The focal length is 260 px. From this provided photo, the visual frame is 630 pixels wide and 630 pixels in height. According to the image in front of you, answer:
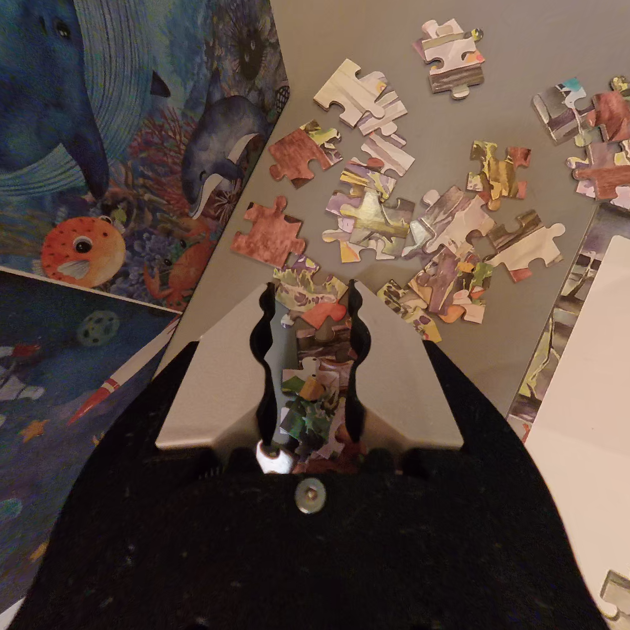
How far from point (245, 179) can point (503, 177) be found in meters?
0.153

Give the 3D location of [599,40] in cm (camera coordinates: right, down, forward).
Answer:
(17.5, -16.9, 16.2)

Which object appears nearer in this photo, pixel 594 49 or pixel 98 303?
pixel 98 303

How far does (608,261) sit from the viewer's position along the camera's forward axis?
5.91 inches

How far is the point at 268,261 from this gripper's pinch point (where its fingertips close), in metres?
0.032

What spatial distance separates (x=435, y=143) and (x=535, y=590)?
0.192 m

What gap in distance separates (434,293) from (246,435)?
5.01 inches

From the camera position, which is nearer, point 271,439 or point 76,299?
point 76,299

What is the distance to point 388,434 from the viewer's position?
0.066m

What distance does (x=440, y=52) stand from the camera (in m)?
0.163

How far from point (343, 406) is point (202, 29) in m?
0.174

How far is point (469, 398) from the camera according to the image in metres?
0.074

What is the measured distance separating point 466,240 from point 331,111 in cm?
11.3

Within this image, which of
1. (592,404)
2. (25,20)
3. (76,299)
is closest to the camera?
(25,20)

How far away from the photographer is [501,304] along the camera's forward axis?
0.490 ft

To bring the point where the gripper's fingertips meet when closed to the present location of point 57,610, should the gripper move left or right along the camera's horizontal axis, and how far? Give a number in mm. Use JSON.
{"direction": "left", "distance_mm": 39}

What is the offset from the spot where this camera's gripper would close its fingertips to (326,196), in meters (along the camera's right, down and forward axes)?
(0.007, -0.056, 0.005)

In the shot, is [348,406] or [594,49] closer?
[348,406]

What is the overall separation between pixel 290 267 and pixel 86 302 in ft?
0.304

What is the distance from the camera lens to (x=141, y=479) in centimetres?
5.6

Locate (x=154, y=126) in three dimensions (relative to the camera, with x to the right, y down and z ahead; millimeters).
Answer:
(-59, -69, 97)

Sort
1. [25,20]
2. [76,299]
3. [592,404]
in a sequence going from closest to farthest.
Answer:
[25,20] → [76,299] → [592,404]

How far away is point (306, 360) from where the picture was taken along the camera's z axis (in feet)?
0.487

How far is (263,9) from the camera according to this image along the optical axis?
0.394ft

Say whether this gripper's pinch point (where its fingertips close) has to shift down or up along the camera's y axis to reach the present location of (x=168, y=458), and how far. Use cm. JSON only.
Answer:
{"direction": "down", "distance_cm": 4.7}

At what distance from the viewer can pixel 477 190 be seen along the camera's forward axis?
6.15 inches

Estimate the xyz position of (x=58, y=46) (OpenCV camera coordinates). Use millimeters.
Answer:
(-66, -69, 68)
